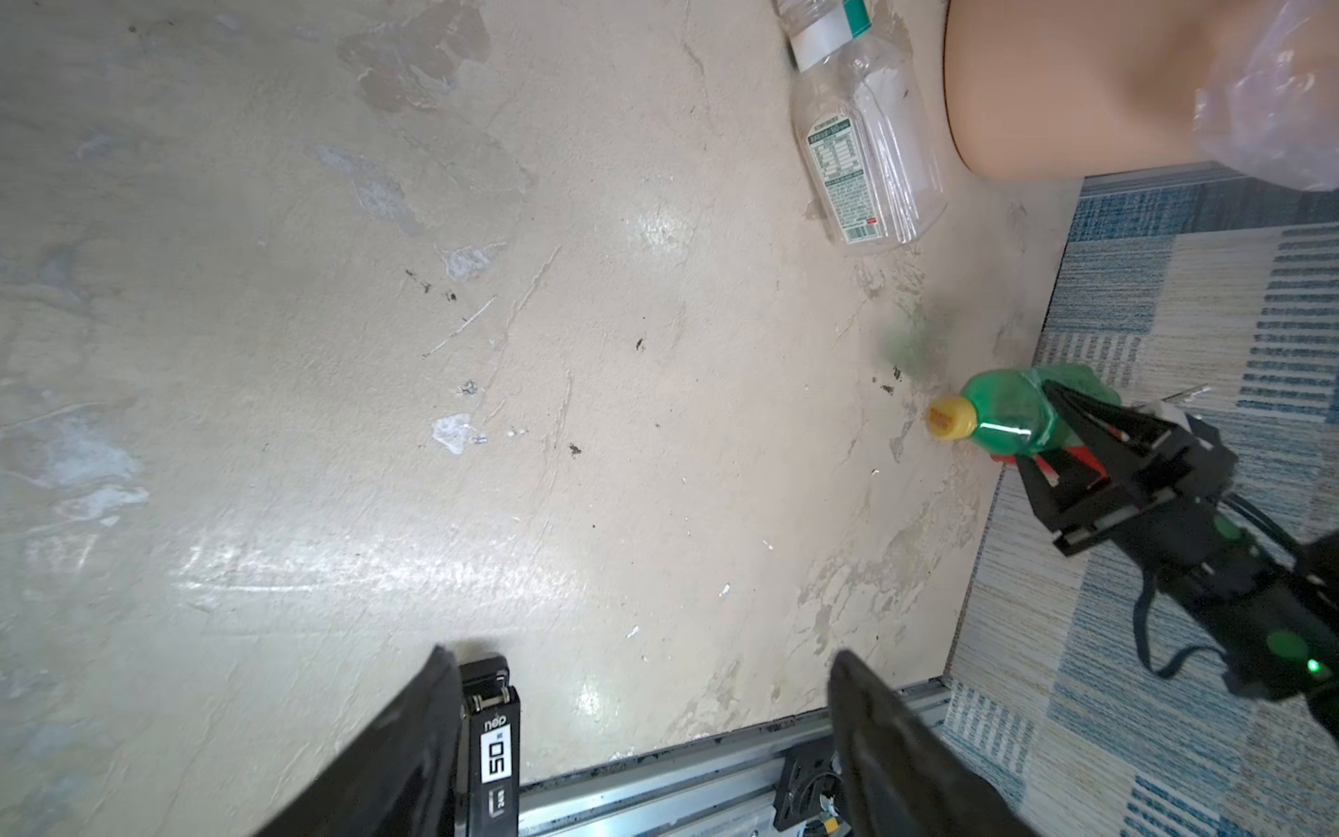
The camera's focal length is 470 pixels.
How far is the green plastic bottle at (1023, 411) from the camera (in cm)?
33.7
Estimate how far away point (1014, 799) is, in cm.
60.4
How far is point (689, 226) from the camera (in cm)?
26.8
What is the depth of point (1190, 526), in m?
0.302
